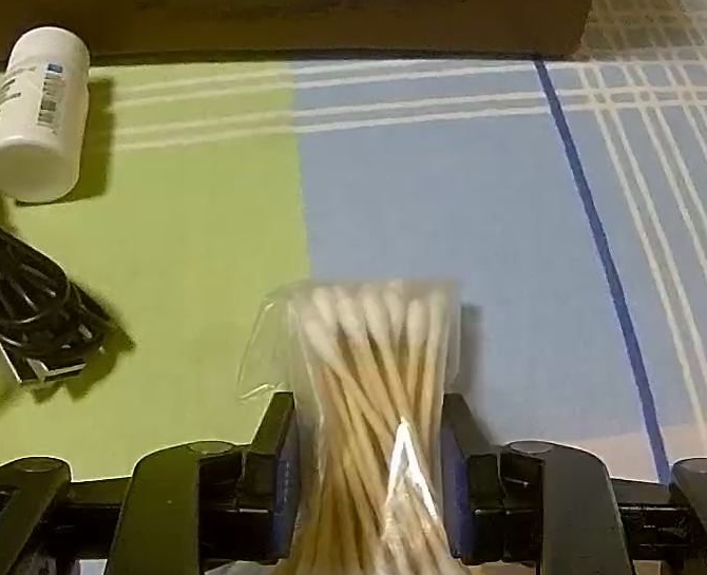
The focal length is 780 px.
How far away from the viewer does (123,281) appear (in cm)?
19.5

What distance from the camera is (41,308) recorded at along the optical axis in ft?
0.554

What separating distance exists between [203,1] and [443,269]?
101 millimetres

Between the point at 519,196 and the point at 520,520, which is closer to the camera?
the point at 520,520

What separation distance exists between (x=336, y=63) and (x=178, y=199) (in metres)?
0.064

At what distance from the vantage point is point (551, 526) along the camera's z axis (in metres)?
0.078

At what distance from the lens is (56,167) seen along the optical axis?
0.196m

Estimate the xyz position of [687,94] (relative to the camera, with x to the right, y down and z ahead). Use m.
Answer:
(0.103, -0.058, 0.223)

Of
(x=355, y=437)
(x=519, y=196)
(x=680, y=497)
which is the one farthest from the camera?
(x=519, y=196)

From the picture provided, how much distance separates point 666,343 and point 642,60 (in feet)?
0.325

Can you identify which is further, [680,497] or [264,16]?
[264,16]

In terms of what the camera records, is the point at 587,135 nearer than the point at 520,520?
No

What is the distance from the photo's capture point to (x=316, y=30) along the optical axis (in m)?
0.220

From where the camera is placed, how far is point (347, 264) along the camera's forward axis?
0.196 m

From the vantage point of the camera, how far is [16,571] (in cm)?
6.9

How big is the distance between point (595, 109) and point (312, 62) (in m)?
0.086

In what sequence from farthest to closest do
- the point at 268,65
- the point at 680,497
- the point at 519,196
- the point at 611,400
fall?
1. the point at 268,65
2. the point at 519,196
3. the point at 611,400
4. the point at 680,497

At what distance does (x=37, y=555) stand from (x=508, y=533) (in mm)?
57

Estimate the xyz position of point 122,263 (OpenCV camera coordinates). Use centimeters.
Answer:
(-5.9, -0.6, 19.8)

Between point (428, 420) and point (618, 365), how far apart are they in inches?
2.68

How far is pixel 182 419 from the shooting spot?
0.177 metres

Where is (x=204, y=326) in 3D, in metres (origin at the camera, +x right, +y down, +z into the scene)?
(-0.036, 0.010, 0.189)

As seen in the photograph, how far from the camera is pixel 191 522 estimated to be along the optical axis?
0.259ft
